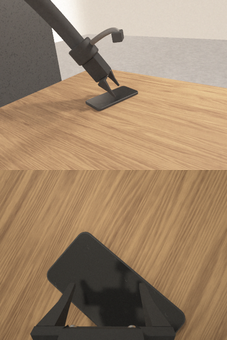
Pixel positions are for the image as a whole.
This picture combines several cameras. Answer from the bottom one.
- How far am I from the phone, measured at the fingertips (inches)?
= 0.5
